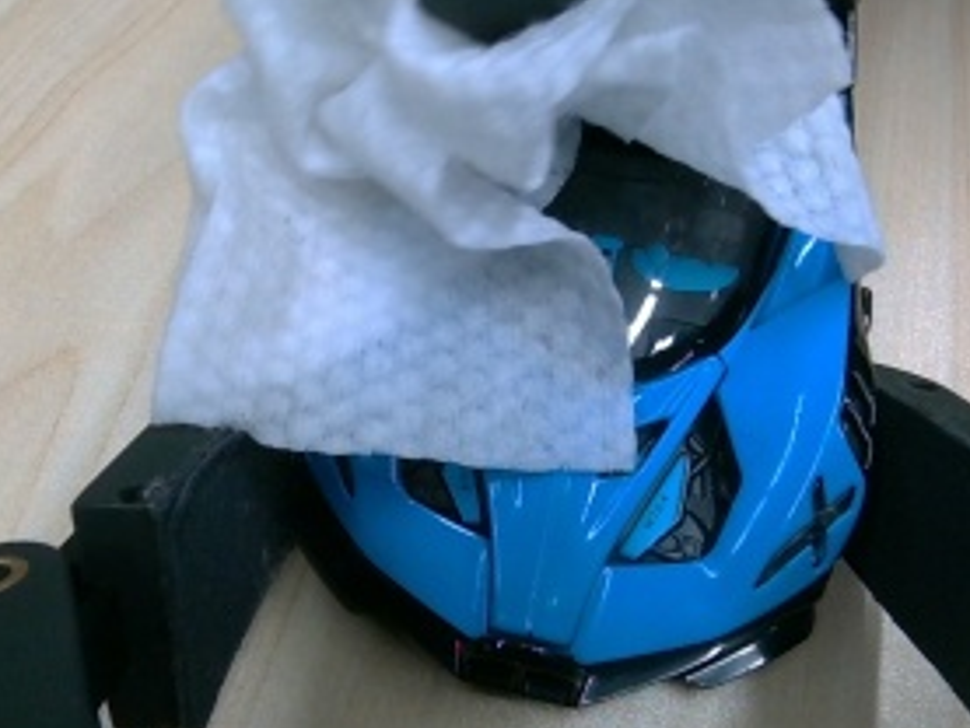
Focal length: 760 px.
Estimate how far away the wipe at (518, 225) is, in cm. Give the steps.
Physical size ≈ 4.0 cm
Edge pixels: (518, 33), (518, 467)
Size in pixels = 467 − 33 = 434 px
Depth = focal length × physical size / size in pixels = 760 × 4.0 / 434 = 7.0 cm
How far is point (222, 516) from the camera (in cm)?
7.0
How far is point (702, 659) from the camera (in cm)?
7.5
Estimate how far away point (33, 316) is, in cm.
11.9
